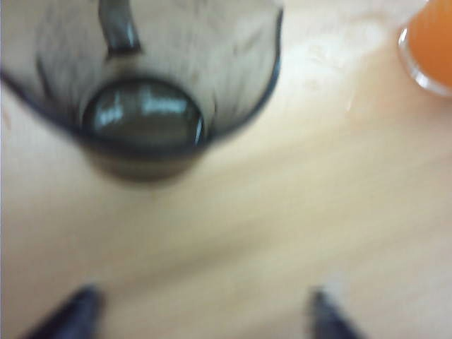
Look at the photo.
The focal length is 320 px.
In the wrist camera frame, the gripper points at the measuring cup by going up.
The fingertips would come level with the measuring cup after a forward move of 2.2 inches.
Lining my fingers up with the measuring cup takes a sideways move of 1.0 inches to the left.
